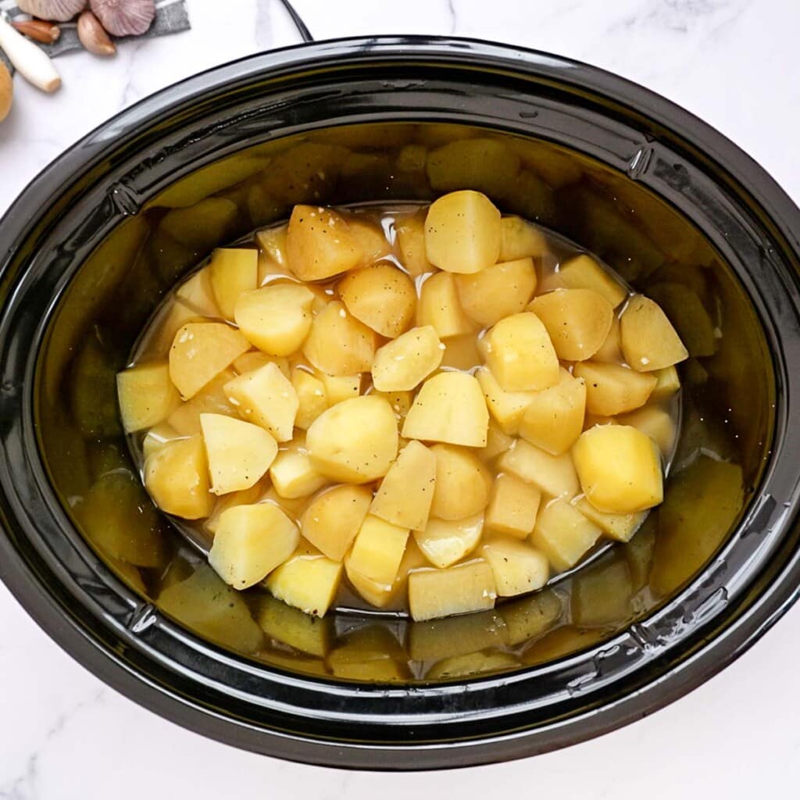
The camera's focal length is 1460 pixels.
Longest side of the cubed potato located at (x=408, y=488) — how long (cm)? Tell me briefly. I'd guess 4 cm.
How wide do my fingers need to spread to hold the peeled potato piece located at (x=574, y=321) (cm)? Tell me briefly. Around 3 cm, I'd say.
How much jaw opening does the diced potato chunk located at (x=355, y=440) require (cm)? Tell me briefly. 4 cm or so.
